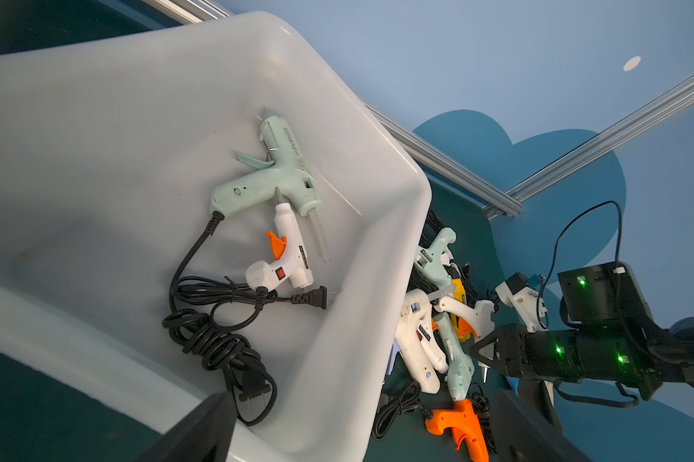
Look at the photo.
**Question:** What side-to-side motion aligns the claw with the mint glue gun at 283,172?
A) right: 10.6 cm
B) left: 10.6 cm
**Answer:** B) left: 10.6 cm

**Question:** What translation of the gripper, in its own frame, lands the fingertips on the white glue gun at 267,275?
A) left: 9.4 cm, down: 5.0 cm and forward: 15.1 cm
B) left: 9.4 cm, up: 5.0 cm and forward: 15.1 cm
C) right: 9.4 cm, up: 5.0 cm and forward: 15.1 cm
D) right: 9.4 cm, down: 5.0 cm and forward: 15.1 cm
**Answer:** A) left: 9.4 cm, down: 5.0 cm and forward: 15.1 cm

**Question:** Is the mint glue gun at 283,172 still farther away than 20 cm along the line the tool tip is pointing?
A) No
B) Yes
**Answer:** B) Yes

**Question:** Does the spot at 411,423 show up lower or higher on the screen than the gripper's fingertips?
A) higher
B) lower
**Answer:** B) lower

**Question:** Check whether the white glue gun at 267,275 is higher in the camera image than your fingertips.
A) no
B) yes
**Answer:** B) yes

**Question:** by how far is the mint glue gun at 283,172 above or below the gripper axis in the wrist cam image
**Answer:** up: 1.4 cm

